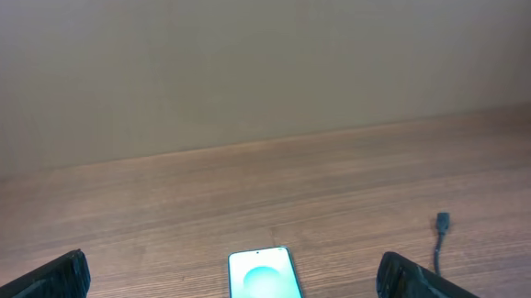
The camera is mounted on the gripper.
In the camera picture, the jaws need to travel toward the phone by going down.
